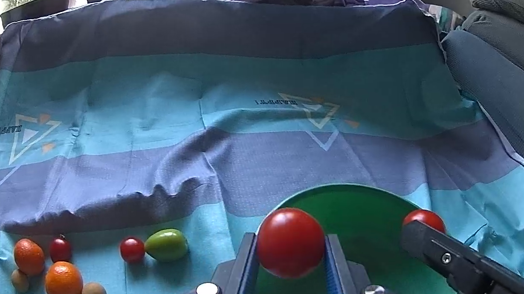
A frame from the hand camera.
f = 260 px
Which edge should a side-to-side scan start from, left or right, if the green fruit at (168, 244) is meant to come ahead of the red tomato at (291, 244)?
left

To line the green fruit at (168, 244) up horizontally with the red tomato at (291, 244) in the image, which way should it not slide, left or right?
left

